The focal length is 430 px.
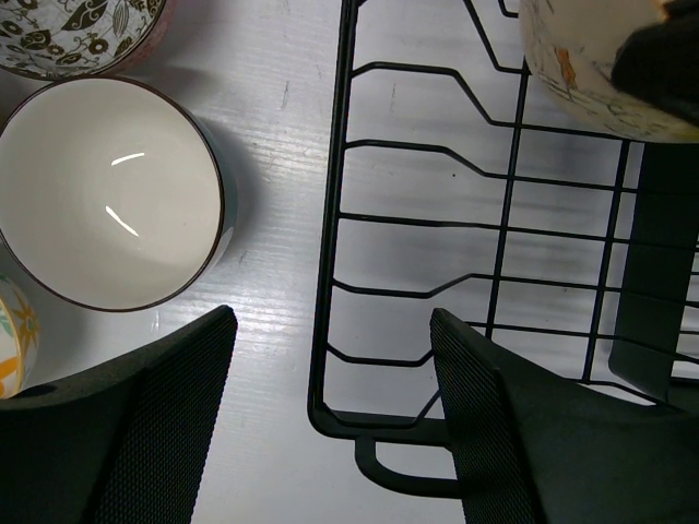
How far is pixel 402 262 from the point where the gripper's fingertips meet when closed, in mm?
131

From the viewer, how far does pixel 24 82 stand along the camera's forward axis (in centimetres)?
25.4

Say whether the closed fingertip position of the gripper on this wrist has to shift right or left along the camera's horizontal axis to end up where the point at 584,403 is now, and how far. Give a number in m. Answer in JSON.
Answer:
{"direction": "right", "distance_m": 0.044}

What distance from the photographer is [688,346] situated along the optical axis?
0.278m

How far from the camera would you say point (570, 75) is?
123mm

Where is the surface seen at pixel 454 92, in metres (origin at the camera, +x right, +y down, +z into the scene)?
(0.065, -0.104, 0.257)

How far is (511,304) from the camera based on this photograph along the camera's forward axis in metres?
0.276

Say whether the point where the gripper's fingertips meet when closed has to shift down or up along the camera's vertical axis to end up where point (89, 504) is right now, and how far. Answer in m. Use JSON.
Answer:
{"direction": "down", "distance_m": 0.023}

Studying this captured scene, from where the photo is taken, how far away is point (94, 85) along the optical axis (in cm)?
19.9

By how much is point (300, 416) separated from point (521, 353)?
0.153 metres

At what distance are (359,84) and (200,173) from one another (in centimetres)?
11.1

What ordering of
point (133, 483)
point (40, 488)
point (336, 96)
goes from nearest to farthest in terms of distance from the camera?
point (40, 488), point (133, 483), point (336, 96)

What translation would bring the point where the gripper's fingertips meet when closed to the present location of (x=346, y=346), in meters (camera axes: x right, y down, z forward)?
(0.005, 0.036, 0.131)

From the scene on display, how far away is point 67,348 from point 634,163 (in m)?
0.383

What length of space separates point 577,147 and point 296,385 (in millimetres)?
234

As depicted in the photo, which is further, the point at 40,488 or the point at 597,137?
the point at 597,137

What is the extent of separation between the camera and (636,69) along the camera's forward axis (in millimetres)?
100

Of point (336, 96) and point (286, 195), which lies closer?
point (336, 96)

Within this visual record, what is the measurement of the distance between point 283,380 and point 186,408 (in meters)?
0.182

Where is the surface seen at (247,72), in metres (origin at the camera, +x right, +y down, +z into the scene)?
(-0.060, -0.115, 0.255)

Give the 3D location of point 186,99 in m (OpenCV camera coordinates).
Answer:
(-0.098, -0.100, 0.257)

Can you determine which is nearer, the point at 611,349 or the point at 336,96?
the point at 336,96

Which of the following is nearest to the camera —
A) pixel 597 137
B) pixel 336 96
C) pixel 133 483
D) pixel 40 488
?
pixel 40 488

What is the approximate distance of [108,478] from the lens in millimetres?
73

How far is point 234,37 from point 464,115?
14.6cm

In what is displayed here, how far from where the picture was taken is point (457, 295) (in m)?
0.276

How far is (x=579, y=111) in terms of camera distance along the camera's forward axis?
134mm
